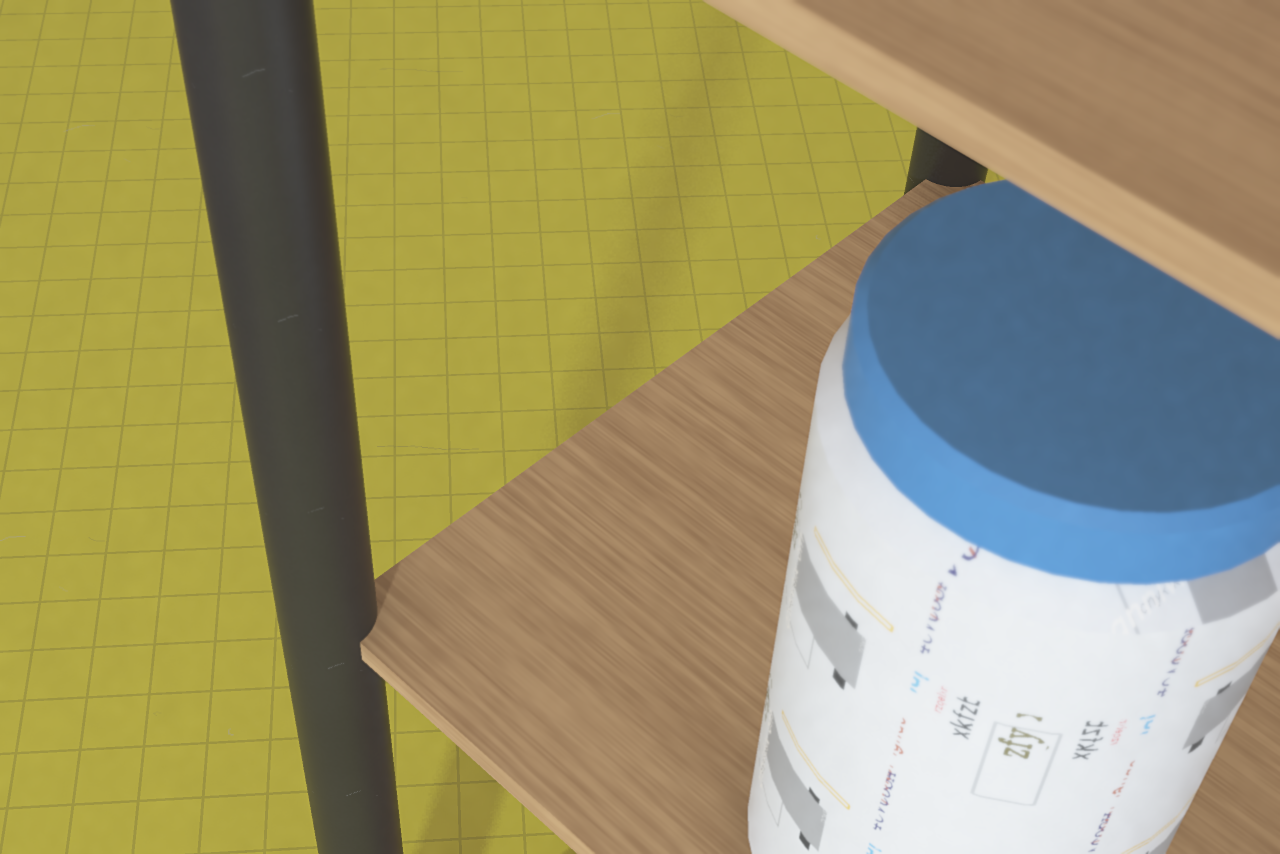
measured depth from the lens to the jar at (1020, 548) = 25.1cm.
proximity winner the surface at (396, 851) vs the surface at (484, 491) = The surface at (396, 851).
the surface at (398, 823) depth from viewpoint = 47.3cm.
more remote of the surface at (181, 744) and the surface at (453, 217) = The surface at (453, 217).
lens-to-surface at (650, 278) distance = 80.8cm.
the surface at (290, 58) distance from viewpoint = 28.8cm.
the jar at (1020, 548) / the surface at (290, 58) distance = 13.5cm.
